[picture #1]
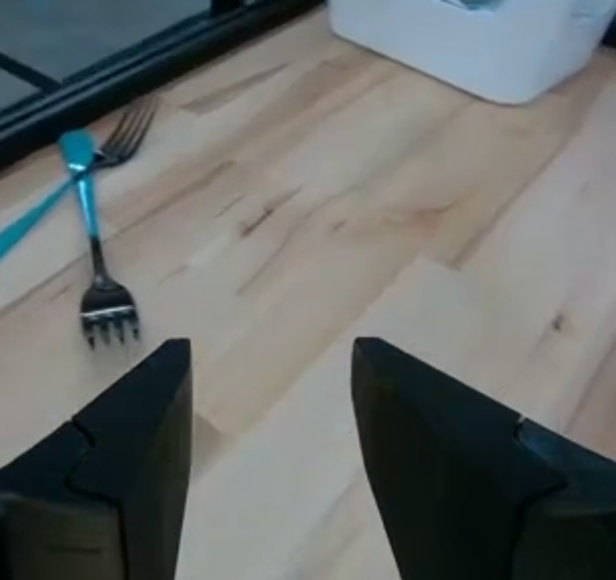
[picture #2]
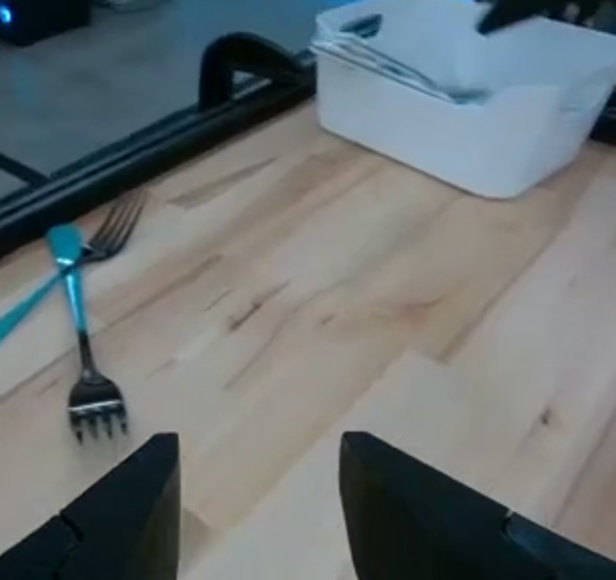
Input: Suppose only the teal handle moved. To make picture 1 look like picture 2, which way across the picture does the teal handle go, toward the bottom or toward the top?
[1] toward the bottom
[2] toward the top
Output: 1
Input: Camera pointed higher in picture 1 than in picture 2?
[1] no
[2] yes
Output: 1
